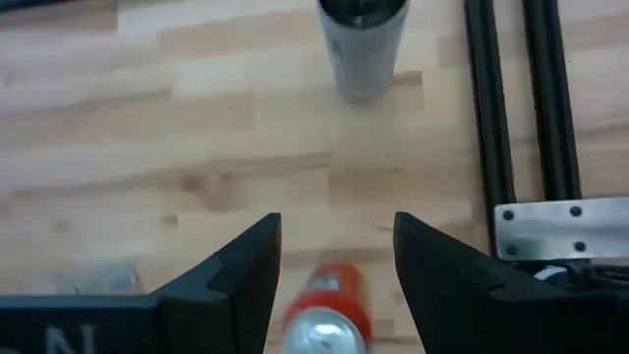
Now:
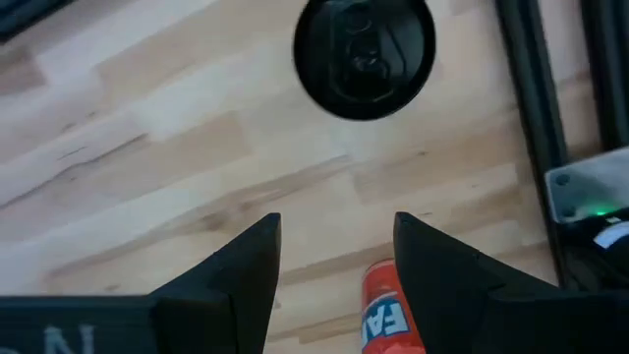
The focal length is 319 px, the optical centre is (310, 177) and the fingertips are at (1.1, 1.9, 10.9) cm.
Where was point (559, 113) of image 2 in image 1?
[511, 165]
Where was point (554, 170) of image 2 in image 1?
[503, 205]
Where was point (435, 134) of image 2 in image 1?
[409, 155]
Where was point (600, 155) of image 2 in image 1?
[542, 202]
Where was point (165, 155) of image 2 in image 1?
[178, 112]
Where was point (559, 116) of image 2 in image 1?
[511, 167]
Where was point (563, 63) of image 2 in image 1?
[517, 125]
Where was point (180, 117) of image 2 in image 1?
[206, 83]
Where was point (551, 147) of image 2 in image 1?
[502, 187]
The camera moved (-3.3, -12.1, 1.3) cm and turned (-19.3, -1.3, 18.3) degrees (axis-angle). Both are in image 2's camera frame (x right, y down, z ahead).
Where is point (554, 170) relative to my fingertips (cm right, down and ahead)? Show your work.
Match in image 1: (503, 205)
Lens distortion: small
With the camera's turn undone = (503, 205) rotated by (19.3, 1.3, -18.3) degrees = (506, 28)
Shift in y = 28 - 170 = -142 px
Pixels from centre = 28 - 177 = -149 px
Depth = (focal length × move down - pixels from centre × move ahead) / shift = (319 × (-12.1) - (-149) × 1.3) / (-142) = (-3859.9 - (-193.7)) / (-142) = -3666.2 / (-142) = 25.8 cm
Right of the camera ≈ 20.0 cm
Down from the camera ≈ -0.6 cm
From the fingertips = (right, down, depth) - fingertips = (20.0, -0.6, 25.8) - (1.1, 1.9, 10.9) = (18.9, -2.5, 14.9) cm
Would the fingertips close on that exact spot? no
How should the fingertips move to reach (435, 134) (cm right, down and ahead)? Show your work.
Match in image 1: (409, 155)
Lens distortion: small
With the camera's turn undone = (409, 155) rotated by (19.3, 1.3, -18.3) degrees = (396, 5)
Shift in y = 5 - 134 = -129 px
Pixels from centre = 5 - 177 = -172 px
Depth = (focal length × move down - pixels from centre × move ahead) / shift = (319 × (-12.1) - (-172) × 1.3) / (-129) = (-3859.9 - (-223.6)) / (-129) = -3636.3 / (-129) = 28.2 cm
Right of the camera ≈ 11.2 cm
Down from the camera ≈ -3.9 cm
From the fingertips = (right, down, depth) - fingertips = (11.2, -3.9, 28.2) - (1.1, 1.9, 10.9) = (10.1, -5.8, 17.3) cm
Would the fingertips close on that exact spot? no
